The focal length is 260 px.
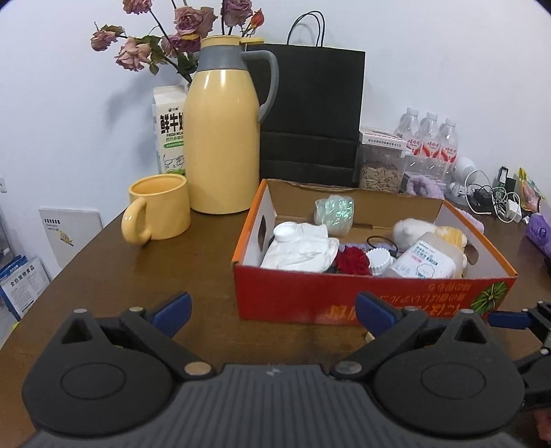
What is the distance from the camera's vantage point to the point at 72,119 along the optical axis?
62.6 centimetres

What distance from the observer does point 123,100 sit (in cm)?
60.3

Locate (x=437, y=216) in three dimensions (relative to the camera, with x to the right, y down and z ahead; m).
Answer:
(0.306, -0.025, 0.413)

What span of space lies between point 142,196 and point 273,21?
53.4 cm

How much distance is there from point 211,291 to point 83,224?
873 mm

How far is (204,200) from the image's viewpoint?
441 mm

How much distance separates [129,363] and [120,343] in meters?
0.034

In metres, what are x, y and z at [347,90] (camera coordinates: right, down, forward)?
(0.155, -0.293, 0.467)

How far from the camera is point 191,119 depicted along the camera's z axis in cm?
38.3

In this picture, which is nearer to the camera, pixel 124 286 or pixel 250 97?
pixel 124 286

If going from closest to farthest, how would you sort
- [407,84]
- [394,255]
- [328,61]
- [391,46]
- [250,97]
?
[394,255] → [250,97] → [328,61] → [391,46] → [407,84]

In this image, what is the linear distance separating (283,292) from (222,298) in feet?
0.288

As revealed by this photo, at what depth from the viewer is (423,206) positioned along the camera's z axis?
16.08 inches

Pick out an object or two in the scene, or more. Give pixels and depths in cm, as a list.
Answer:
- milk carton (170, 133): 48.0 cm
- labelled plastic bottle (427, 260): 25.1 cm
- white cap (378, 260): 30.5 cm
- black paper bag (310, 113): 50.9 cm
- yellow mug (158, 208): 35.0 cm
- red fabric flower (351, 262): 27.9 cm

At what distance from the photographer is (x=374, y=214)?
0.426 metres

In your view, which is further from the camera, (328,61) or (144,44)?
(328,61)

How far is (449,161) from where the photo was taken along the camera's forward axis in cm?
57.1

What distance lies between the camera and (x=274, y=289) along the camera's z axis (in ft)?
0.734
